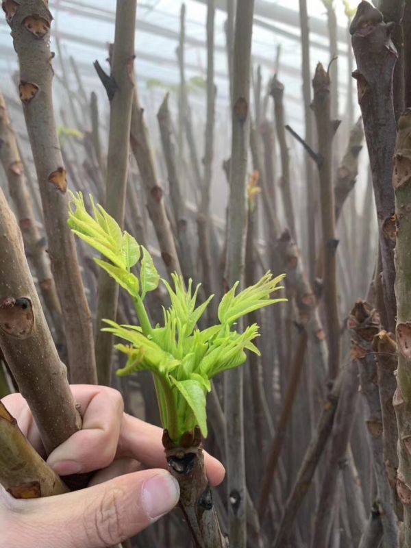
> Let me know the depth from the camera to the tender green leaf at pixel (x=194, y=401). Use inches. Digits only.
10.3
